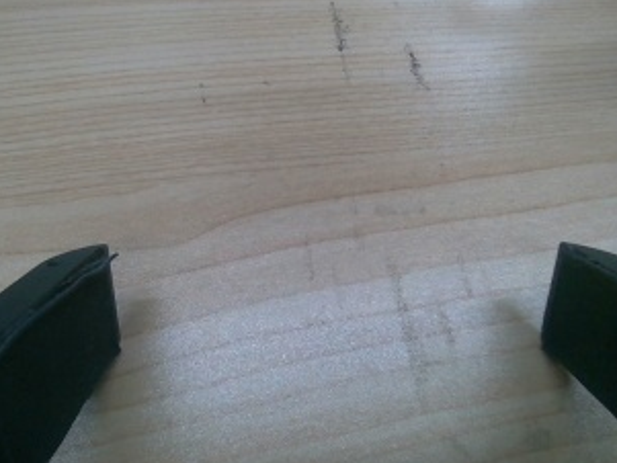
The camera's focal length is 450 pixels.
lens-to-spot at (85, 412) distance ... 0.09 meters.
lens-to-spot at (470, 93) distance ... 0.14 meters.
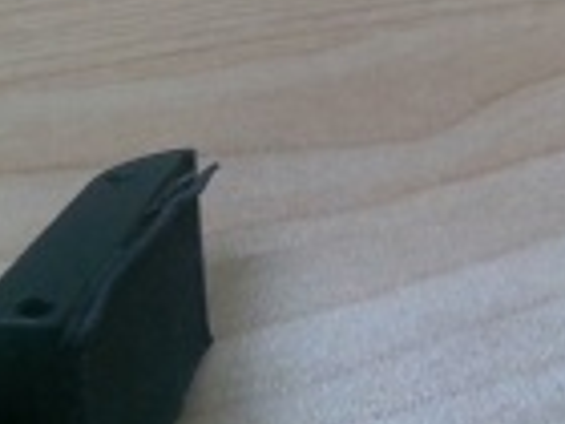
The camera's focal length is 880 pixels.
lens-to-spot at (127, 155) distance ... 0.12 meters.
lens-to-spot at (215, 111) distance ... 0.12 meters.
